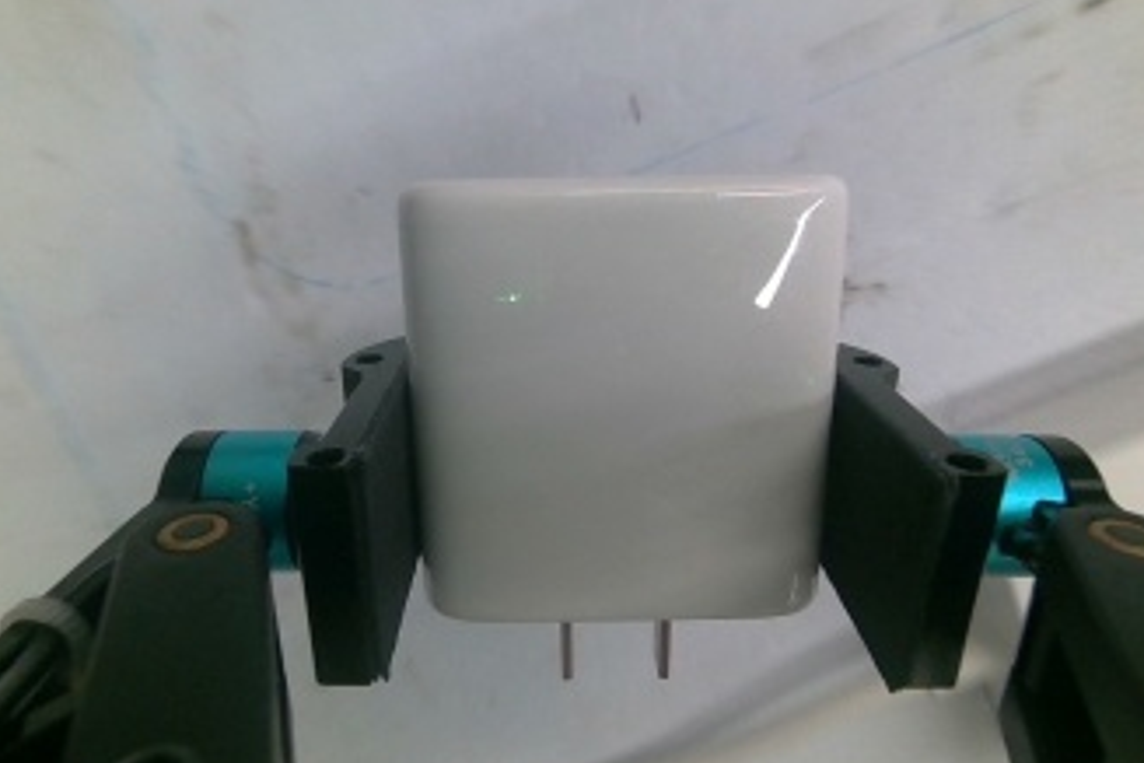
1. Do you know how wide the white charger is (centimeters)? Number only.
4.8
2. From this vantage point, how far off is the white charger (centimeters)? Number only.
8.4
